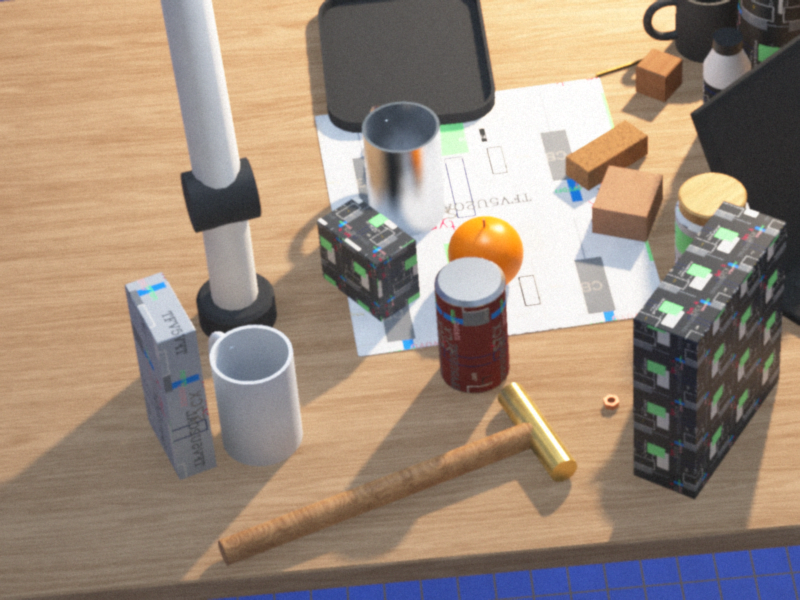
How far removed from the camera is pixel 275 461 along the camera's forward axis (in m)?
2.613

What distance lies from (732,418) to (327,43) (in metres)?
0.722

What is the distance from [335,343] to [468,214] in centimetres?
21.8

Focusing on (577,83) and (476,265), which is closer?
(476,265)

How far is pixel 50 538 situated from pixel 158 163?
1.686 feet

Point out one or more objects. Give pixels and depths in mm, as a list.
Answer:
- box (707, 348): 2439 mm
- mug (404, 165): 2758 mm

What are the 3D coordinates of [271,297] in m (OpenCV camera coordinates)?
(-0.124, -0.002, 2.727)

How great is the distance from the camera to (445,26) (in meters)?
3.055

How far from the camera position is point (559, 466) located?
2.562 meters

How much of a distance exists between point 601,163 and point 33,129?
606 mm

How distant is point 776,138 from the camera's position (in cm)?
270.8

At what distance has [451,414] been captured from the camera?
2.646 m

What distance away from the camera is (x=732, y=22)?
2963 mm

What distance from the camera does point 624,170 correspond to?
2.823 m

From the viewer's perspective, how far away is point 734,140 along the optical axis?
267.5cm

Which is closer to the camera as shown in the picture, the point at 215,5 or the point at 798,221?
the point at 798,221

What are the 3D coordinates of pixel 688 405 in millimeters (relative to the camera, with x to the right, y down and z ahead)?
(252, 92, 2471)

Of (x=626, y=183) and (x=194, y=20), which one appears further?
(x=626, y=183)
